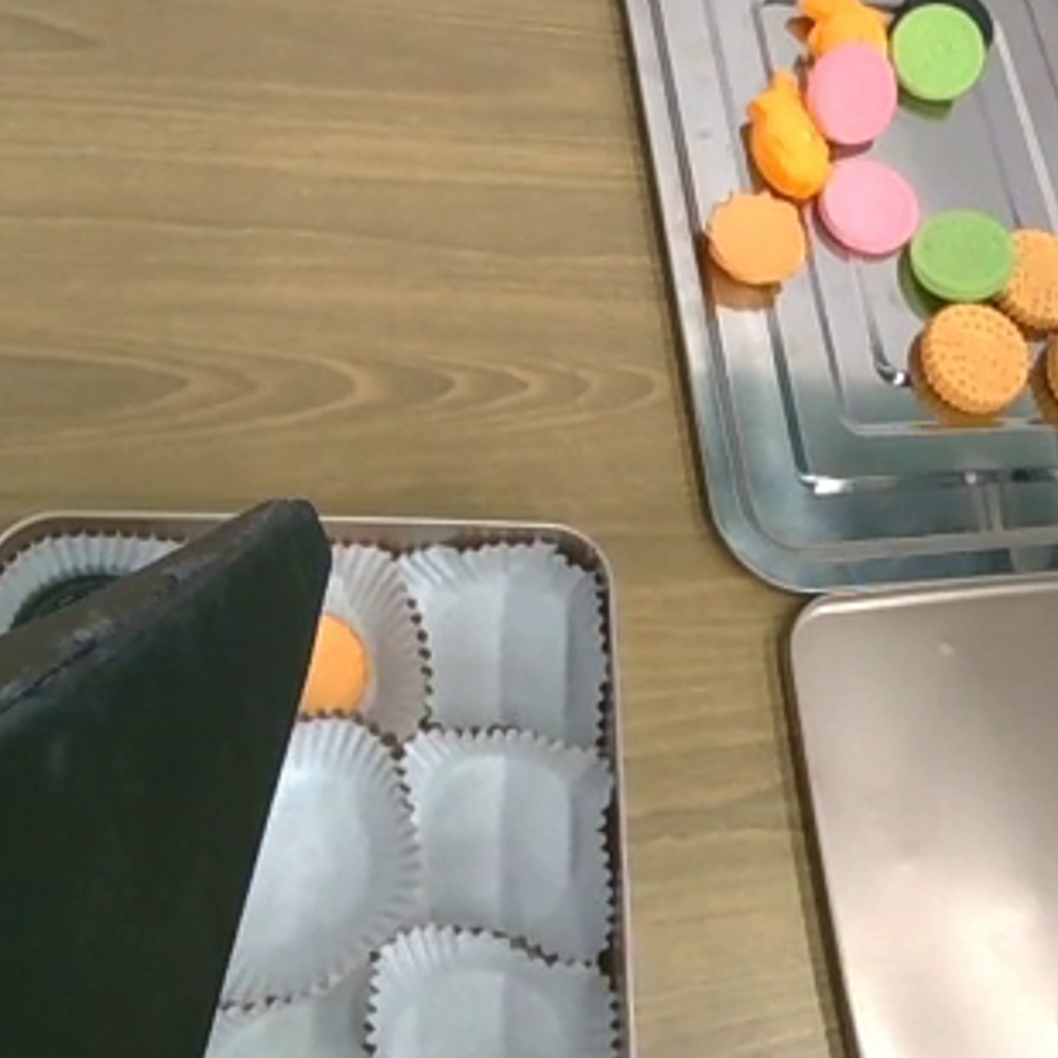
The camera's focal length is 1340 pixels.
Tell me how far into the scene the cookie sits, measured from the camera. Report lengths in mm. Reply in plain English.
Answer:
The cookie lies at roughly 567 mm from the camera.
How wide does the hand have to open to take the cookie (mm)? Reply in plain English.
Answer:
From the image, the width of the cookie is estimated at 42 mm.
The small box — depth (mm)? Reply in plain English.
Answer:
In this image, the depth of the small box is roughly 402 mm.
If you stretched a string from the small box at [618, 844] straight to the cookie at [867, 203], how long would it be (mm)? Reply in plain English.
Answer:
From the small box to the cookie it is 285 mm.
